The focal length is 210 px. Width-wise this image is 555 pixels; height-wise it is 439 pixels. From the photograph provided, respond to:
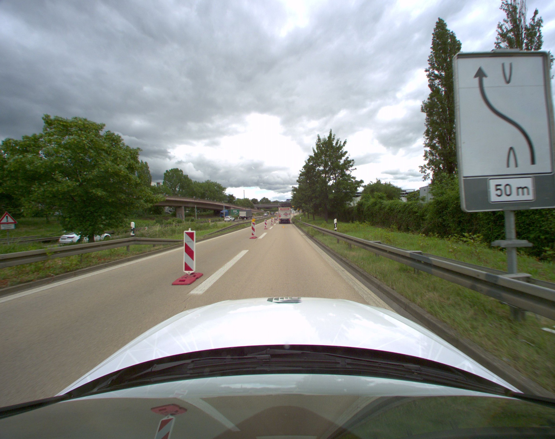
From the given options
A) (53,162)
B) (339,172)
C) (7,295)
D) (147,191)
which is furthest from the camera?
(339,172)

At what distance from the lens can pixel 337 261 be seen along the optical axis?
728 centimetres

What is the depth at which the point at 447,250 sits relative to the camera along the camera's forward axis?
6.16m

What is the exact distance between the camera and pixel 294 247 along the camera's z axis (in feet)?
36.5

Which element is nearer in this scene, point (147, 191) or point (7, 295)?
point (7, 295)

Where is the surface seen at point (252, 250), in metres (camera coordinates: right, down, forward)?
(-1.42, 1.56, 10.26)

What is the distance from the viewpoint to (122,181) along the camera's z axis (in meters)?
12.1

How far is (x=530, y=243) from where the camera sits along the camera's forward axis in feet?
24.4

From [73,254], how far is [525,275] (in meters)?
11.3

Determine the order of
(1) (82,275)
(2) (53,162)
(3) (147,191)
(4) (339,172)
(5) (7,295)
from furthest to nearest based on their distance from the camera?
(4) (339,172), (3) (147,191), (2) (53,162), (1) (82,275), (5) (7,295)

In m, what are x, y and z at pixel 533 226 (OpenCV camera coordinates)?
(8.52, 0.28, 7.03)

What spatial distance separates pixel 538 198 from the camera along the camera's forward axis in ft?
23.0

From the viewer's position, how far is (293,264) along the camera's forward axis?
699 centimetres

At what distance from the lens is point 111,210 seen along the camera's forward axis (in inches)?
493

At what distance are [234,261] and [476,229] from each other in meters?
11.4

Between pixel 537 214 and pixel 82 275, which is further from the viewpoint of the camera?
pixel 537 214

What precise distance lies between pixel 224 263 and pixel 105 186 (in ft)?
35.3

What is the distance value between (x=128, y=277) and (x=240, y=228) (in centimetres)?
2226

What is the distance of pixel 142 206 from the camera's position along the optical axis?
13.4 m

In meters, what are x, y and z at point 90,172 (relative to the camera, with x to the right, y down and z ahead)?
(-10.41, -2.43, 11.31)

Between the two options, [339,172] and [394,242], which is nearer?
[394,242]

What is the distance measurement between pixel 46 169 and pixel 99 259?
6.69 metres

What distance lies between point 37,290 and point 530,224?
1480 centimetres
